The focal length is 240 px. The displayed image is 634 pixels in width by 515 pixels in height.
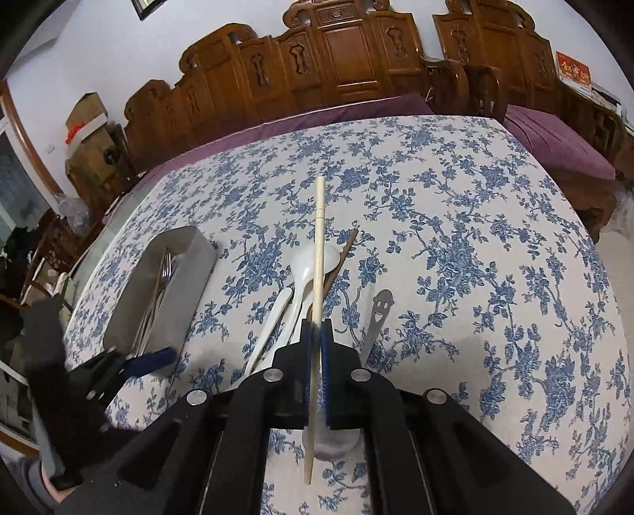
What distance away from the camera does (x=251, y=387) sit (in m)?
0.072

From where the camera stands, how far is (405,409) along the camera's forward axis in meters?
0.067

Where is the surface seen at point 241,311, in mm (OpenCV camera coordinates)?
(-84, 51, 266)

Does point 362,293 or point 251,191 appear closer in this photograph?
point 362,293

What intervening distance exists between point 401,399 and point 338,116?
104.4 centimetres

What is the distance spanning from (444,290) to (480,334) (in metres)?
0.057

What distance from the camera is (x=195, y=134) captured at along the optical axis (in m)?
1.253

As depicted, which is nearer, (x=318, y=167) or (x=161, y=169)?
(x=318, y=167)

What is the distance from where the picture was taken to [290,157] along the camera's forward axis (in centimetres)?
47.5

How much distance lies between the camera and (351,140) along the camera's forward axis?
455 mm

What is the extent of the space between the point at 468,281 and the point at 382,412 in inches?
7.93

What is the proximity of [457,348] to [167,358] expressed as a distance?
0.267 meters

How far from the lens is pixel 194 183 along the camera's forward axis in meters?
0.565

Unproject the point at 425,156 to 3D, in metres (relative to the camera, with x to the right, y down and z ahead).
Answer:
(0.187, -0.188, 0.354)

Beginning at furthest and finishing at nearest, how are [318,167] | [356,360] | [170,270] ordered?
[318,167] > [170,270] > [356,360]

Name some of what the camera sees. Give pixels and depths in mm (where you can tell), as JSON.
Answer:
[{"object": "blue-floral tablecloth", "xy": [456, 222], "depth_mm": 255}, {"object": "pale chopstick", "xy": [319, 238]}]

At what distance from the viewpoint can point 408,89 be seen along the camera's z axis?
0.854 m

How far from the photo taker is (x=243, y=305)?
0.272 metres
